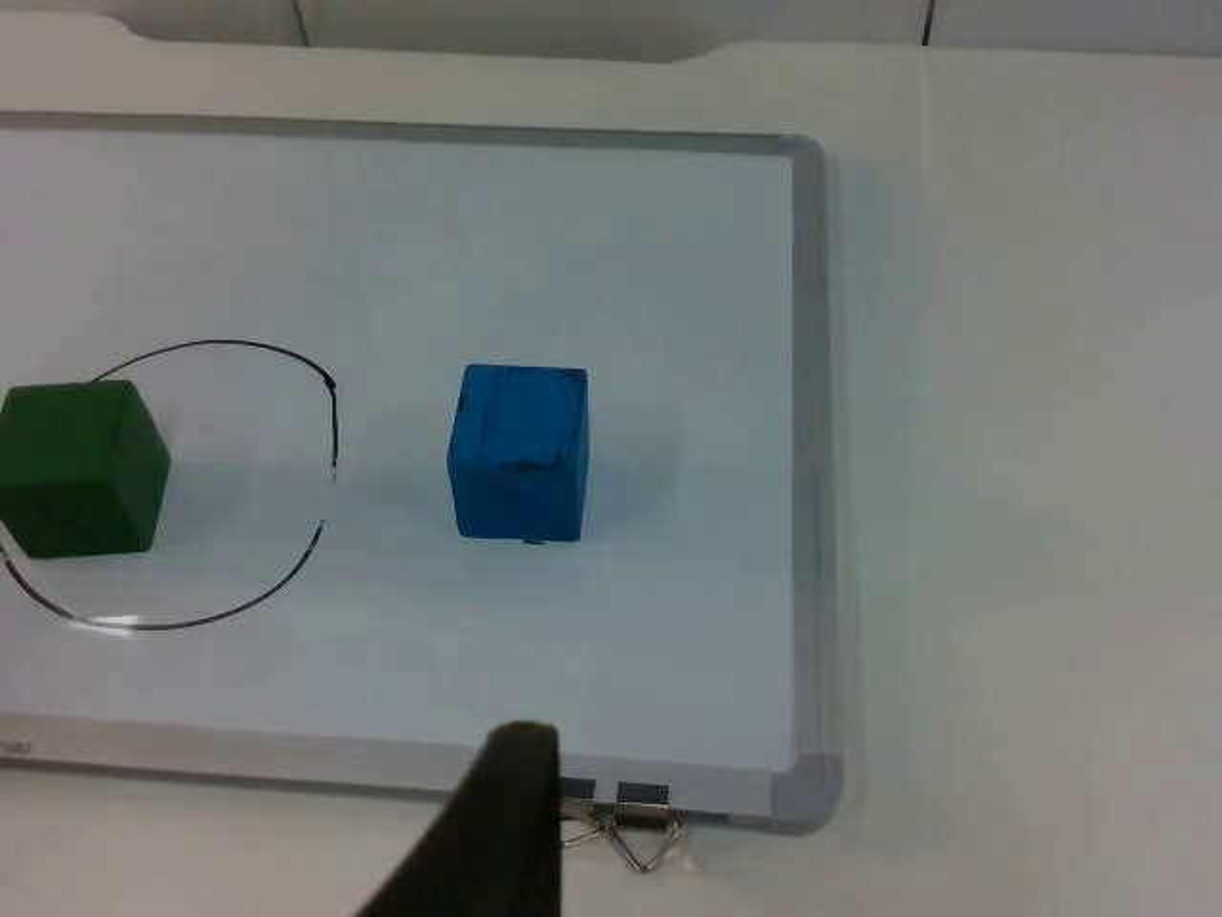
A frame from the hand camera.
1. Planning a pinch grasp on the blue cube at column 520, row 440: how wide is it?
Around 5.2 cm across.
